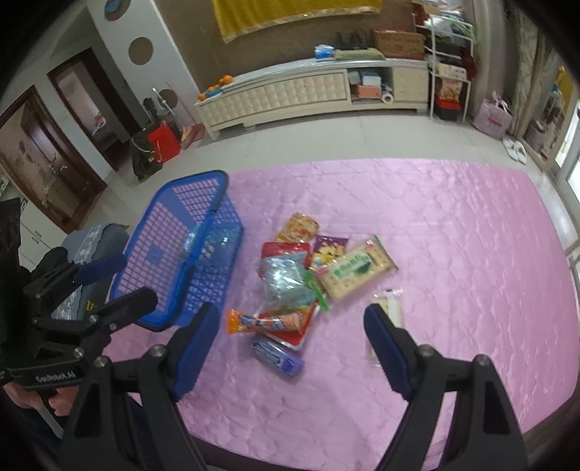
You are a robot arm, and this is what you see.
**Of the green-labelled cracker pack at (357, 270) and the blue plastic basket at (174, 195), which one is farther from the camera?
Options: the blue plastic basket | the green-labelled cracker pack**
the blue plastic basket

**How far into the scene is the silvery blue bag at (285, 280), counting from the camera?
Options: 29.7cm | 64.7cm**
29.7cm

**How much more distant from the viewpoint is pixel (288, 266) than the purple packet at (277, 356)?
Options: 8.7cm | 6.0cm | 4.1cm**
4.1cm

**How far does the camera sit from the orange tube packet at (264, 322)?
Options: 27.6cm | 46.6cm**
27.6cm

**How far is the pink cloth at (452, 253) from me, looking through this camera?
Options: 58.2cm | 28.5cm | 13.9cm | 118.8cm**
28.5cm

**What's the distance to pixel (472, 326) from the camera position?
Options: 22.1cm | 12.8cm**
22.1cm

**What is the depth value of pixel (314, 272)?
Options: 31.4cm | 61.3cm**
31.4cm

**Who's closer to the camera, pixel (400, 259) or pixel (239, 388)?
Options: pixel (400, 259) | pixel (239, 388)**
pixel (239, 388)

